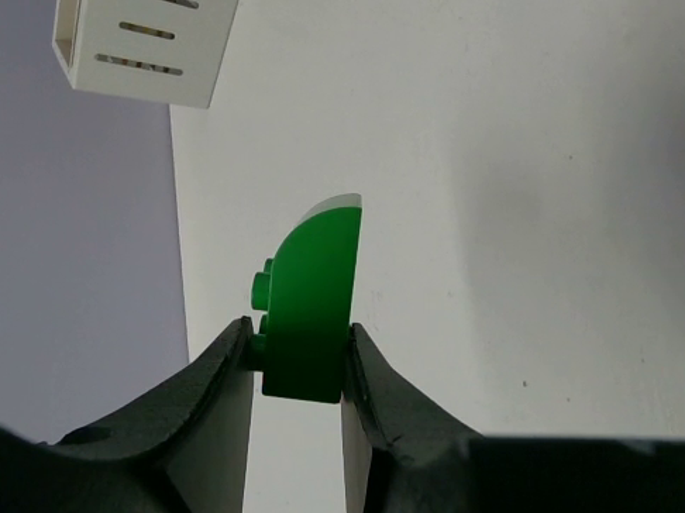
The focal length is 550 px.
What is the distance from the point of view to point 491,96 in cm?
28.8

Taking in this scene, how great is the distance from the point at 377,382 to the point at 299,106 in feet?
1.17

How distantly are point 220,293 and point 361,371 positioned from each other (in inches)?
17.52

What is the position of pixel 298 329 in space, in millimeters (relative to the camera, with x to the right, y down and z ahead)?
(-10, 17, 127)

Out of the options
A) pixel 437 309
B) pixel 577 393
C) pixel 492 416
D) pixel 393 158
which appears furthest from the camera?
pixel 393 158

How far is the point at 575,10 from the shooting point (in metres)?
0.25

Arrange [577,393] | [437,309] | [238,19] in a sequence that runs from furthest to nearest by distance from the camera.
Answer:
[238,19]
[437,309]
[577,393]

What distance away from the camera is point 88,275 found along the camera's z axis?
1.810 ft

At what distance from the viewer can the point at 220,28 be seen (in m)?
0.51

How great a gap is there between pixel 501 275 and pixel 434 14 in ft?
0.50

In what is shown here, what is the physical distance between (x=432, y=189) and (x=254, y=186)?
8.10 inches

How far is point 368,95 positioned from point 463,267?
134 millimetres

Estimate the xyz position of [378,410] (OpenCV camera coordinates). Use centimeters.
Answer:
(0.6, 2.4, 8.7)

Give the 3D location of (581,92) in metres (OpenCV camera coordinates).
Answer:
(0.107, -0.073, 0.251)

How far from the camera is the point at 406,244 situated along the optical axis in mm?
336

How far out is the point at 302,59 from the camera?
422 millimetres

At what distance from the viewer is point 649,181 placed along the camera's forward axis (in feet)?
0.75

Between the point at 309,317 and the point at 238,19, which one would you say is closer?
the point at 309,317

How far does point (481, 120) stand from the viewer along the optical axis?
29.3cm

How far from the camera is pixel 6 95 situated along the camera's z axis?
21.09 inches

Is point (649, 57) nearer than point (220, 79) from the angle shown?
Yes

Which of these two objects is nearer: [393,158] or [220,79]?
[393,158]

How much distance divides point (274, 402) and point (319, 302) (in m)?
0.35
